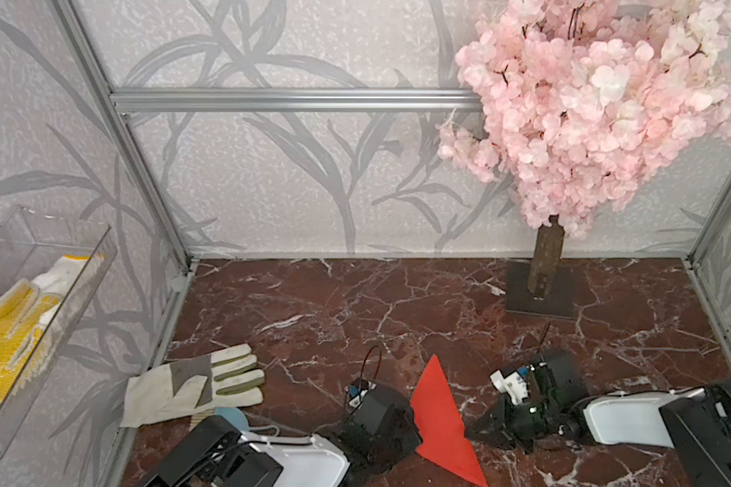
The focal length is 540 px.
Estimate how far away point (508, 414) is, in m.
0.86
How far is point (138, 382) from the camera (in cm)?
103.1
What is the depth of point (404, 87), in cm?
97.0
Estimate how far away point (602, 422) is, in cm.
69.8
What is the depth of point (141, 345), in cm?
111.3
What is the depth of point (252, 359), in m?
1.05
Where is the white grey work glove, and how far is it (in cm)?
(230, 378), 101.9 cm
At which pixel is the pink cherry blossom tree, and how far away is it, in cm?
(589, 95), 61.0 cm
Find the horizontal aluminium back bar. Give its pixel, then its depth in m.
(130, 101), 0.954 m
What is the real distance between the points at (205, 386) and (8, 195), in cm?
43.5
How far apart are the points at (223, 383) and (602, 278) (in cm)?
82.2
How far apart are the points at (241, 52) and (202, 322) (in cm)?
52.7
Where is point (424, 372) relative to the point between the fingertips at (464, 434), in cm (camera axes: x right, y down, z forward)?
-6.8, -9.2, 10.4
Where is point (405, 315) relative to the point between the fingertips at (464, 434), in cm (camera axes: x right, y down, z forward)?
-10.6, -20.0, 21.2
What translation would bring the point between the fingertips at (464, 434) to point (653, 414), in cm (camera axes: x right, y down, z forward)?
17.7, -10.3, -33.3
